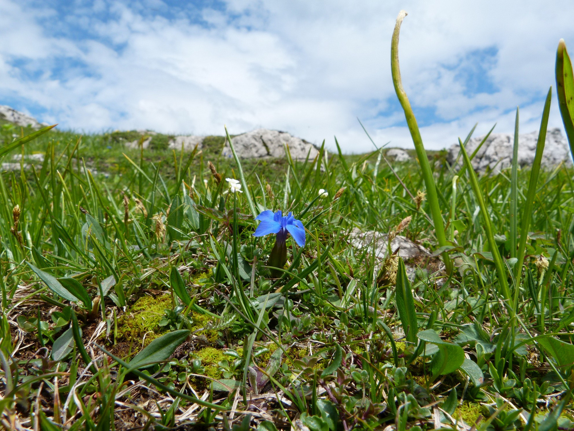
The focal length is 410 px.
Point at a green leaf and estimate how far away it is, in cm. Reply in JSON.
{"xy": [405, 303], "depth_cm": 13.6}
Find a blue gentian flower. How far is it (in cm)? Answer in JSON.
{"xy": [280, 237], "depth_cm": 16.8}
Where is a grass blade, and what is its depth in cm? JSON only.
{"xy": [418, 141], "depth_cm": 18.9}
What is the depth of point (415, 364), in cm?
14.7
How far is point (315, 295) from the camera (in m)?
0.17
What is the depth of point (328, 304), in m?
0.17
